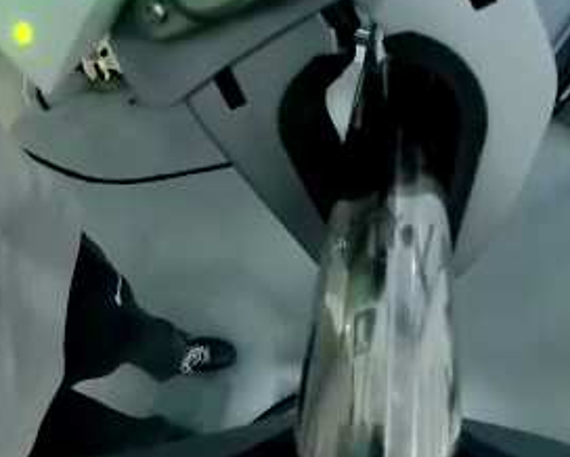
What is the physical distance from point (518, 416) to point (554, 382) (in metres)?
0.235

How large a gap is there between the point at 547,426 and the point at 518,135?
52.99 inches

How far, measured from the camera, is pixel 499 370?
91.6cm

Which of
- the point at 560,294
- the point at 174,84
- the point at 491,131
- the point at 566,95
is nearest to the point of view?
the point at 491,131

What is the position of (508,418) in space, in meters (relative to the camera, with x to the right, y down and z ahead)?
(0.755, 0.672, 0.823)

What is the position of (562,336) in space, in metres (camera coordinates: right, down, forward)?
(1.137, 0.441, 0.960)

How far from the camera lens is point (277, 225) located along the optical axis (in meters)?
1.225

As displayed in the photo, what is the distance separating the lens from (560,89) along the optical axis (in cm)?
147.2

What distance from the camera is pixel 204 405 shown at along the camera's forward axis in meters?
0.907

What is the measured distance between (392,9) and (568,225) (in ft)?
5.982

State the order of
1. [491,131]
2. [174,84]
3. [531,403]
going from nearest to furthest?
[491,131] < [174,84] < [531,403]

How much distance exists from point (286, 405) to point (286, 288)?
38.5 centimetres

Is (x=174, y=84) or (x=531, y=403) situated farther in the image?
(x=531, y=403)

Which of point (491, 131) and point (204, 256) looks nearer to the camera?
point (491, 131)

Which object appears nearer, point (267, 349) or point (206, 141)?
point (267, 349)

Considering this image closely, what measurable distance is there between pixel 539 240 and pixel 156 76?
1.635m

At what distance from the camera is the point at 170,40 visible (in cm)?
12.0

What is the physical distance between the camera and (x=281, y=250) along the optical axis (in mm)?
1173

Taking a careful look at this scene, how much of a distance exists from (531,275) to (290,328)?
105.5 centimetres

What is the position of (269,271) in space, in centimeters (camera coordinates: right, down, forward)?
(-5.7, 14.8, 113.1)

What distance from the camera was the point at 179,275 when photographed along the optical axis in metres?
1.126

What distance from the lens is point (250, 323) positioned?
3.408ft

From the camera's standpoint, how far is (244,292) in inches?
43.00
